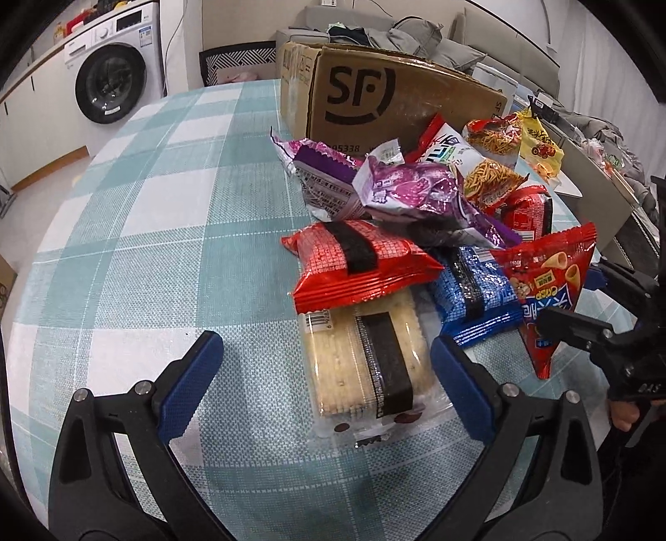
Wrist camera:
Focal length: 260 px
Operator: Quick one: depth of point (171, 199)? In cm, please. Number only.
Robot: 19.7
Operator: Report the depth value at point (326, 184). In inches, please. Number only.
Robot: 5.8
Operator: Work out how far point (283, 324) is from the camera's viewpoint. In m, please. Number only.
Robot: 0.143
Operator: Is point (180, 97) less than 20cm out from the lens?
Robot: no
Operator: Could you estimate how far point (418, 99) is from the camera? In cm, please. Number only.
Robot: 18.3
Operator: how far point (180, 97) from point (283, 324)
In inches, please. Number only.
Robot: 21.3
